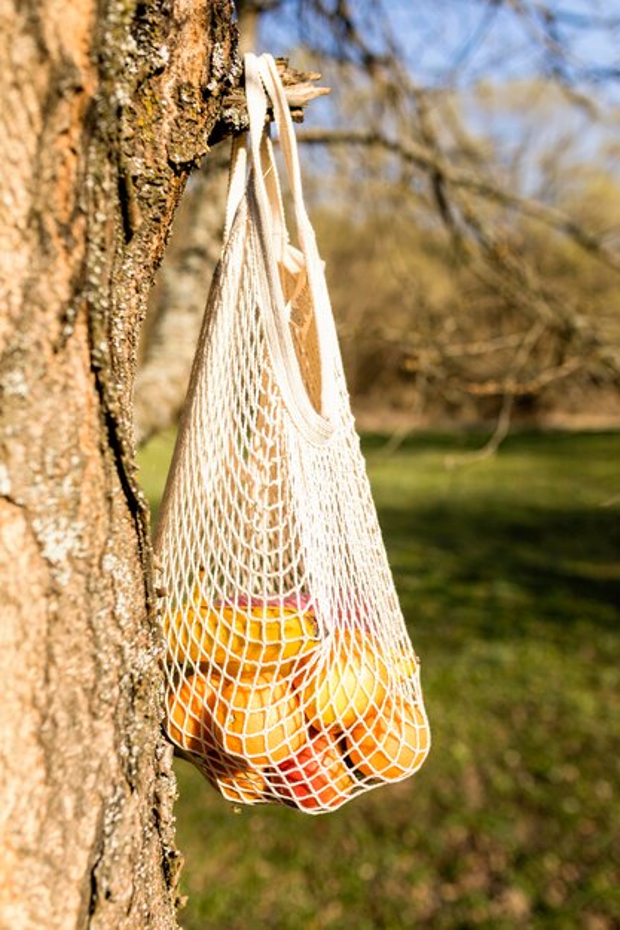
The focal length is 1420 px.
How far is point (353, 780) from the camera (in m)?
1.089
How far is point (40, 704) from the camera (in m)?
0.880
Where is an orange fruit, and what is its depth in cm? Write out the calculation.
Location: (344, 684)
Edges: (314, 727), (373, 642)
Span in the image = sqrt((373 - 314)**2 + (727 - 642)**2) = 103 px
Actual span ~ 7.7 cm
Distance from the camera = focal length * actual span / span in the image = 1420 * 7.7 / 103 = 106.2 cm
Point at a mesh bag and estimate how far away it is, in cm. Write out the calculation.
Location: (281, 525)
Edges: (246, 61), (305, 810)
Span in the image = sqrt((305 - 246)**2 + (810 - 61)**2) = 751 px
Actual span ~ 56.8 cm
Distance from the camera = focal length * actual span / span in the image = 1420 * 56.8 / 751 = 107.4 cm
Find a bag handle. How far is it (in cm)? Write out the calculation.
Location: (278, 244)
Edges: (260, 57), (317, 443)
Span in the image = sqrt((317 - 260)**2 + (443 - 57)**2) = 390 px
Actual span ~ 28.5 cm
Distance from the camera = focal length * actual span / span in the image = 1420 * 28.5 / 390 = 103.8 cm
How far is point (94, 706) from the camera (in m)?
0.907
